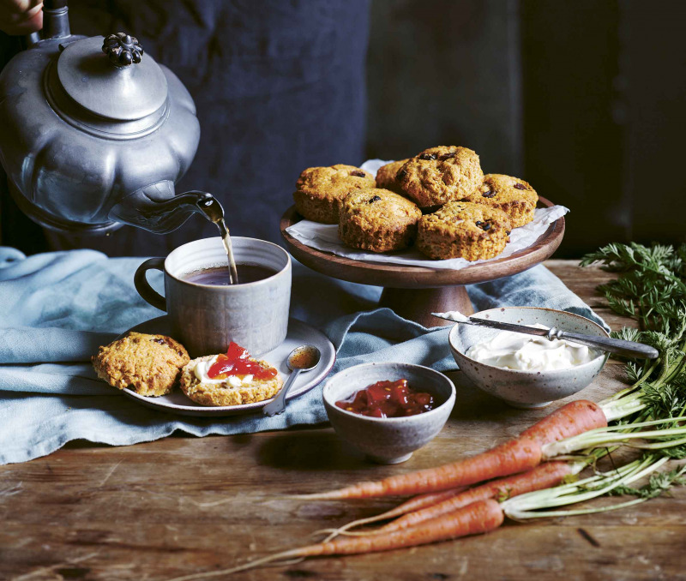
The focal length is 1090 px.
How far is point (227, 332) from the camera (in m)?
0.836
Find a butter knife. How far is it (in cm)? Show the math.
Position in the image: (567, 335)
Edges: (431, 313), (658, 354)
Apparent size = √((658 - 431)² + (354 - 313)²) = 231 px
Actual size ≈ 17.1 cm
Distance from the camera = focal length · actual size / apparent size = 1090 · 17.1 / 231 = 80.7 cm
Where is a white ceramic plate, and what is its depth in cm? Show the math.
Position in the image: (271, 356)
Edges: (123, 392), (334, 355)
Apparent size = √((334 - 123)² + (392 - 355)²) = 214 px
Actual size ≈ 16.9 cm
Distance from the camera = focal length · actual size / apparent size = 1090 · 16.9 / 214 = 86.1 cm
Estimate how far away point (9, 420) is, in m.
0.824
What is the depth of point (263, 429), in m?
0.815
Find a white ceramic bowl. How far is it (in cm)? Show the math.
Position in the image: (526, 380)
Edges: (450, 350), (604, 363)
Apparent size = √((604 - 450)² + (363 - 350)²) = 155 px
Actual size ≈ 11.5 cm
Distance from the camera = focal length · actual size / apparent size = 1090 · 11.5 / 155 = 80.9 cm
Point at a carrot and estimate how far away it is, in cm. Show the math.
Position in the image: (482, 462)
Edges: (302, 498), (603, 418)
Apparent size = √((603 - 302)² + (498 - 418)²) = 311 px
Actual size ≈ 21.4 cm
Distance from the camera = focal length · actual size / apparent size = 1090 · 21.4 / 311 = 75.0 cm
